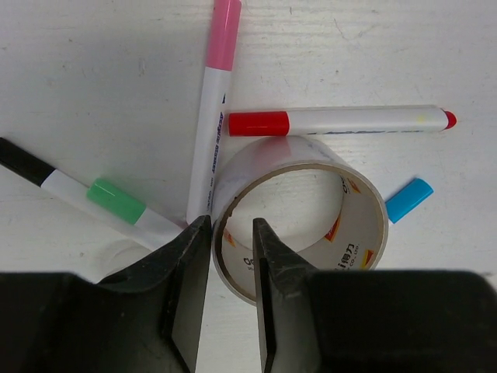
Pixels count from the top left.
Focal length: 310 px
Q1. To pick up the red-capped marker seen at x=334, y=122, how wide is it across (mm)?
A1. 14 mm

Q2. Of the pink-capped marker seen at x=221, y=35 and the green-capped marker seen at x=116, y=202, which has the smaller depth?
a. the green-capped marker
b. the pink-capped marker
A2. b

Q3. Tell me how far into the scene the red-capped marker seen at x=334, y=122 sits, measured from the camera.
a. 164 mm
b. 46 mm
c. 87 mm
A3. a

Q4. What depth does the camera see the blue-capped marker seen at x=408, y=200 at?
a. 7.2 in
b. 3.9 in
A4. a

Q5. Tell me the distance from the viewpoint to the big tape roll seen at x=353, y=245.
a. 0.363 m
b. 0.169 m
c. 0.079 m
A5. b

